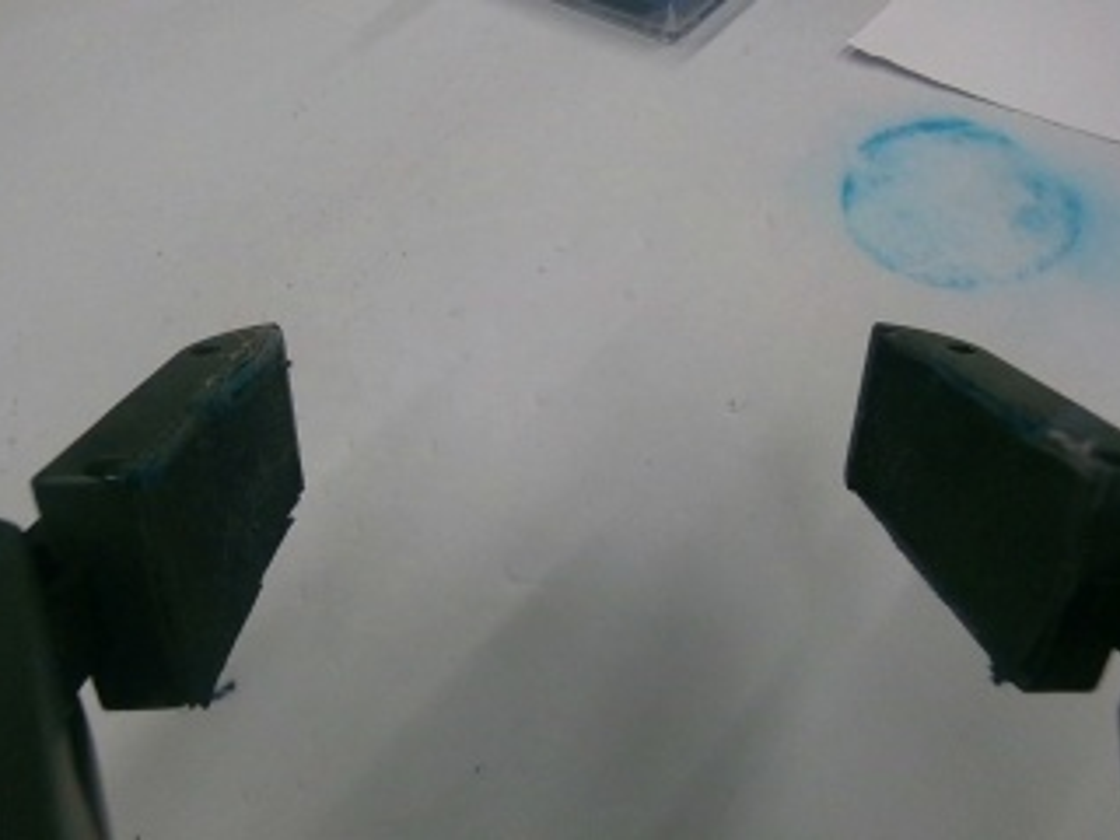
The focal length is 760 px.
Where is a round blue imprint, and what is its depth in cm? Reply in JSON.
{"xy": [964, 218], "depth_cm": 15.5}
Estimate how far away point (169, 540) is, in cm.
7.2
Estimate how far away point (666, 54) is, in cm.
19.8
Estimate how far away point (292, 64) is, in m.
0.225
